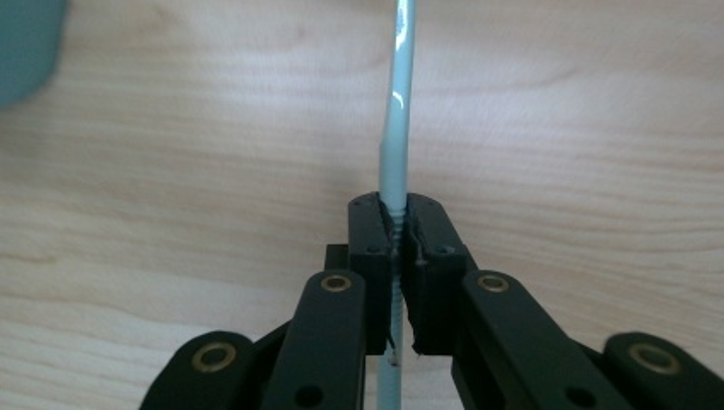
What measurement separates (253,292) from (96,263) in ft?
0.20

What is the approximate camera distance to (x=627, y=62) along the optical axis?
0.432ft

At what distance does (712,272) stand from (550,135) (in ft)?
0.27

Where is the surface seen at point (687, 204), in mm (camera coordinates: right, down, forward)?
(121, 0, 136)

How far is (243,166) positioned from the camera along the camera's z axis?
0.445 feet

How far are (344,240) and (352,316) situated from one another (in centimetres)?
7.7

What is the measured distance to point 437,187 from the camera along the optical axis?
0.14 metres

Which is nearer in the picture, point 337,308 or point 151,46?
point 337,308

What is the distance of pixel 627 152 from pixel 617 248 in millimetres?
36

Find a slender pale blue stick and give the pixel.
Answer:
[402,84]

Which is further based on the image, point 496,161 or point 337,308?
point 496,161

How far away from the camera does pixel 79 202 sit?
137mm

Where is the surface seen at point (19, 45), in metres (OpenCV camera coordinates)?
(-0.113, -0.053, 0.122)

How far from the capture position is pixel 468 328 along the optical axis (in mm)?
71

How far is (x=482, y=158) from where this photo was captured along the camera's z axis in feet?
0.44

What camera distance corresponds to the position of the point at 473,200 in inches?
5.37

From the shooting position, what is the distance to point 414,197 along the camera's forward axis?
104mm
